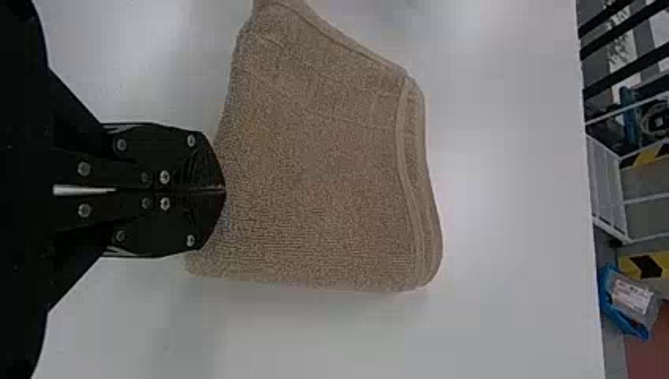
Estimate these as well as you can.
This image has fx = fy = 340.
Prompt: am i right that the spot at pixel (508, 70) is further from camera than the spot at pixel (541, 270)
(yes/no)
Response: Yes

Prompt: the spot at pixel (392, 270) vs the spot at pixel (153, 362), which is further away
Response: The spot at pixel (392, 270)

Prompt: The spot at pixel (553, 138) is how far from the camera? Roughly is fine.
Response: 45 centimeters

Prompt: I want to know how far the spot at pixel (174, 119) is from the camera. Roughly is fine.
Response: 25 centimeters

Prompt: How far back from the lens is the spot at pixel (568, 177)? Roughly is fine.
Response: 44 centimeters

